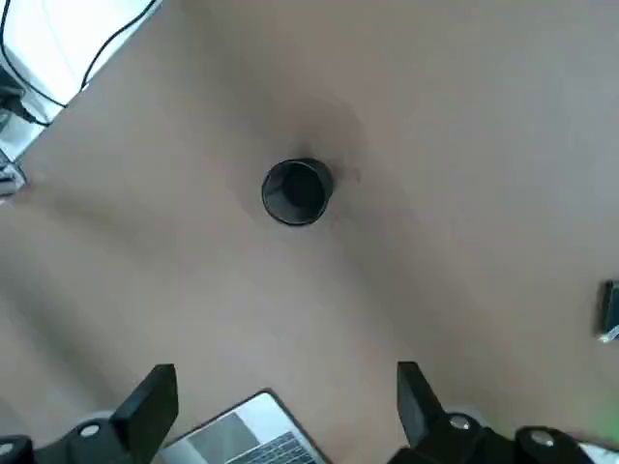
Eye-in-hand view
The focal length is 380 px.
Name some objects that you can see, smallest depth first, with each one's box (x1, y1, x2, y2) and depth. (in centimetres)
- black cup: [262, 159, 334, 226], 57.6 cm
- silver laptop: [161, 392, 326, 464], 71.4 cm

